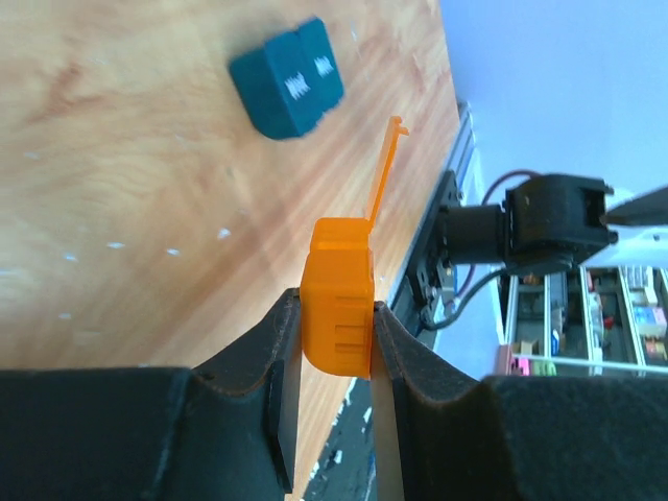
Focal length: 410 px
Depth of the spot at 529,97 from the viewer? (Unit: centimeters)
Approximately 61.1 cm.
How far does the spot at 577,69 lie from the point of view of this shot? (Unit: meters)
Somewhere near 0.566 m.
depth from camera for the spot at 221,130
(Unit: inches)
6.5 in, roughly.
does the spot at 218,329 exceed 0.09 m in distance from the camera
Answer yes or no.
yes
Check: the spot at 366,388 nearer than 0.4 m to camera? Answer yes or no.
yes
